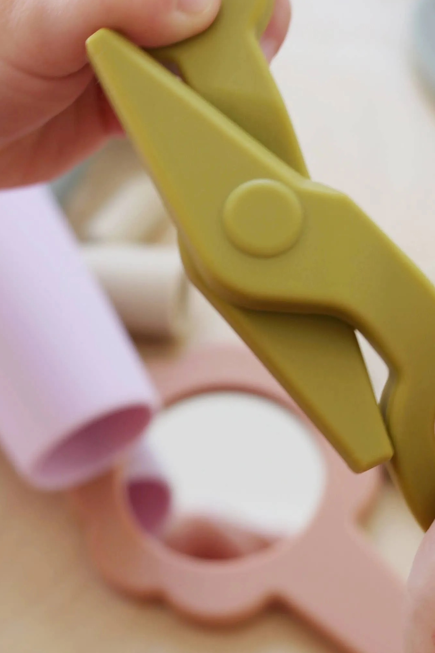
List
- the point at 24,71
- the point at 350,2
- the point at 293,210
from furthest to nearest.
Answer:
the point at 350,2 → the point at 24,71 → the point at 293,210

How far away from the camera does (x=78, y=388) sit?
42cm

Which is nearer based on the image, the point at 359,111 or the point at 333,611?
the point at 333,611

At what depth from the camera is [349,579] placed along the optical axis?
0.39 meters

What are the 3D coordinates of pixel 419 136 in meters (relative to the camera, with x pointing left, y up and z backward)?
(-0.08, 0.08, -0.51)

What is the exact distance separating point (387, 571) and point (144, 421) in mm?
108

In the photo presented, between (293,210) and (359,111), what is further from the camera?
(359,111)

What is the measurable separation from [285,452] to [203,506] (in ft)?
0.26

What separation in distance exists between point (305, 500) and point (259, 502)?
0.17 ft

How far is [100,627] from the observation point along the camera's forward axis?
0.40 meters

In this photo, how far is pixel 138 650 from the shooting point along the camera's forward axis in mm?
394

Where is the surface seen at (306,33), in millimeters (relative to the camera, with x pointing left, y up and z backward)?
(-38, 124, -521)

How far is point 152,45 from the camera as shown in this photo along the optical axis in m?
0.31

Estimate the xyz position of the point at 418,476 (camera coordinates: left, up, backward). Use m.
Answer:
(-0.05, -0.04, -0.29)

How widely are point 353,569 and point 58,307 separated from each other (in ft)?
0.46

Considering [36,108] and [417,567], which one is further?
[36,108]

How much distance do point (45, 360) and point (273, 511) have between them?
0.45 feet

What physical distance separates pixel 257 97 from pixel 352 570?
171 millimetres

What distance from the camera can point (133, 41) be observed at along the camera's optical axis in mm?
307

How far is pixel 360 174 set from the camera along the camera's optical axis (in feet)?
1.60

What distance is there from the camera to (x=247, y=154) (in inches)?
11.2

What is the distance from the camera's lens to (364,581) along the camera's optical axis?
39 cm

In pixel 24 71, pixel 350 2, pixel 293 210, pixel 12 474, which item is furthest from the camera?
pixel 350 2
